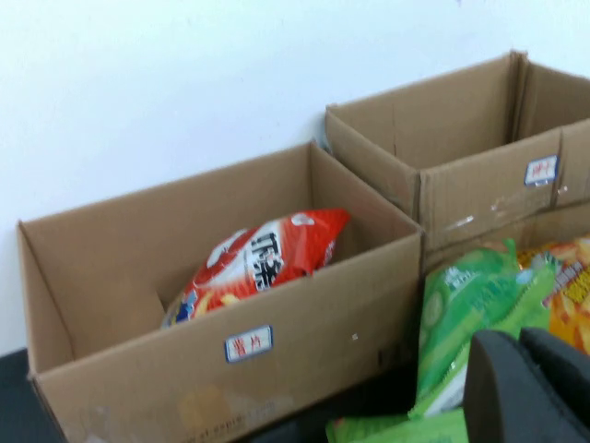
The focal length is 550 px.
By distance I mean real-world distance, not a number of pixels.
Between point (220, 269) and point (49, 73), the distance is 223 millimetres.
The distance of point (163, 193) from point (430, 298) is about 283 millimetres.
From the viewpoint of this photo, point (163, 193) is 560 millimetres away.
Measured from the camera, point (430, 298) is 431 millimetres away.
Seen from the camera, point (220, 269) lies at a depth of 492 millimetres.
